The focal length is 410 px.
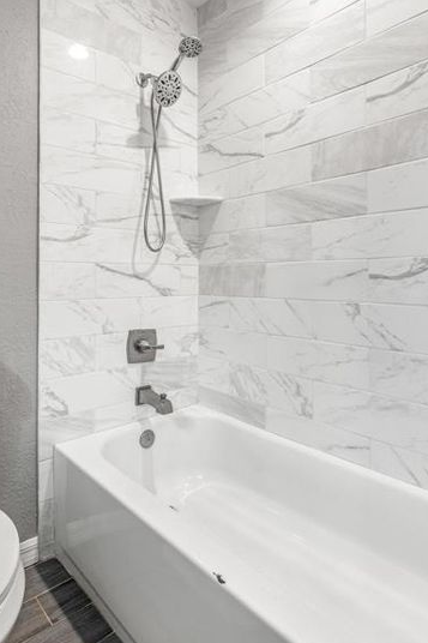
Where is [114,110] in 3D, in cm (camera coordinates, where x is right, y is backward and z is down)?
(-44, -173, -93)

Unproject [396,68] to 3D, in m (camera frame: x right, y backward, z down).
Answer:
(0.60, -1.31, -0.83)

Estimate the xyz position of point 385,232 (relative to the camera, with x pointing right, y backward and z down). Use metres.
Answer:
(0.58, -1.38, -0.30)

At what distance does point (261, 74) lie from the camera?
1732 mm

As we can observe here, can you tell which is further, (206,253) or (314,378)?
(206,253)

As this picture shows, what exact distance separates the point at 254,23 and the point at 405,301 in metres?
1.39

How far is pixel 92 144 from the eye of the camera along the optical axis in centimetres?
168

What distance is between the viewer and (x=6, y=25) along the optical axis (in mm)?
1424

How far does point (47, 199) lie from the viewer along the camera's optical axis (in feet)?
5.13

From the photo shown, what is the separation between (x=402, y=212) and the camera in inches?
52.5

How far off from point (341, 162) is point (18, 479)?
5.61ft

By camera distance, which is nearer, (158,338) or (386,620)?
(386,620)

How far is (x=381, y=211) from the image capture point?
4.54 ft

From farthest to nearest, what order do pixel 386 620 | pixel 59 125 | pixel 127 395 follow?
pixel 127 395, pixel 59 125, pixel 386 620

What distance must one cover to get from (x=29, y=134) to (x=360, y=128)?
1229mm

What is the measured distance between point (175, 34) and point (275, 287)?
1359 mm

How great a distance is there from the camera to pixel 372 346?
1.44m

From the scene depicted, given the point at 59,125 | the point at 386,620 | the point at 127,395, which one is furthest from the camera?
the point at 127,395

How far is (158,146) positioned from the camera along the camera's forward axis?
6.24 ft

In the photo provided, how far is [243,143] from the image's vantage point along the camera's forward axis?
6.00 feet

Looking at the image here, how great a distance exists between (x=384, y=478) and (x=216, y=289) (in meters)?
1.07

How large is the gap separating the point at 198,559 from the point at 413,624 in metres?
0.71
